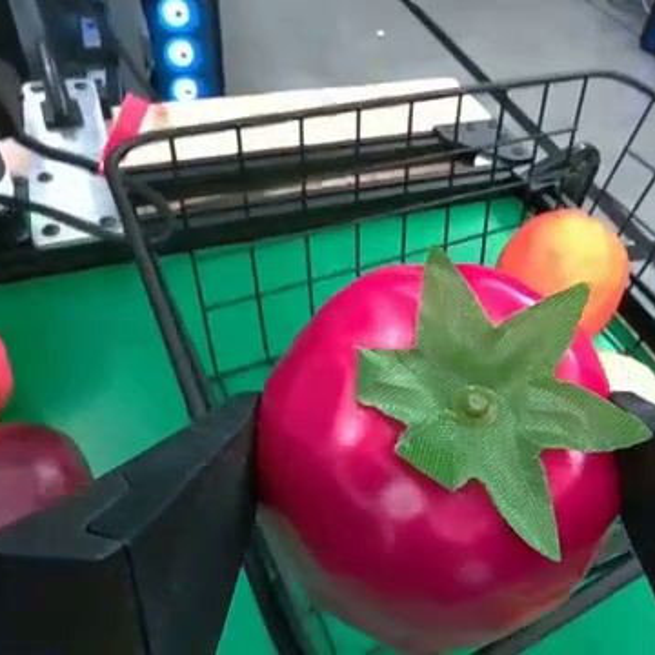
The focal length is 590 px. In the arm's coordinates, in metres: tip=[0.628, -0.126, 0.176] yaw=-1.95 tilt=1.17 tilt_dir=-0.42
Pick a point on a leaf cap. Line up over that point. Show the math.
Leaf cap: pixel (477, 401)
Spot straight below the gripper: (448, 423)
Error right in the picture ≈ 0.001 m
Error up in the picture ≈ -0.009 m (measured parallel to the ground, though from here the point appears above the landing spot)
Picture right, in the arm's axes = (cos(yaw), sin(yaw)) = (cos(-1.95), sin(-1.95)) = (-0.370, -0.929)
Picture up, in the arm's axes = (-sin(yaw), cos(yaw)) = (0.929, -0.370)
Move = error right × picture right + error up × picture up = 0.001 × (-0.370, -0.929) + (-0.009) × (0.929, -0.370) = (-0.009, 0.002) m
New position = tip + move = (0.628, -0.126) + (-0.009, 0.002) = (0.619, -0.124) m
Length of the move = √((-0.009)² + 0.002²) = 0.009 m
Lined up to begin with (within 0.02 m)? 0.009 < 0.02, so yes
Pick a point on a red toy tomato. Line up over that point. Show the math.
Red toy tomato: pixel (423, 453)
Spot straight below the gripper: (448, 423)
Error right in the picture ≈ -0.008 m
Error up in the picture ≈ -0.018 m
Picture right, in the arm's axes = (cos(yaw), sin(yaw)) = (cos(-1.95), sin(-1.95)) = (-0.370, -0.929)
Picture up, in the arm's axes = (-sin(yaw), cos(yaw)) = (0.929, -0.370)
Move = error right × picture right + error up × picture up = -0.008 × (-0.370, -0.929) + (-0.018) × (0.929, -0.370) = (-0.014, 0.014) m
New position = tip + move = (0.628, -0.126) + (-0.014, 0.014) = (0.614, -0.112) m
Length of the move = √((-0.014)² + 0.014²) = 0.01980 m
Lined up to begin with (within 0.02 m)? 0.01980 < 0.02, so yes
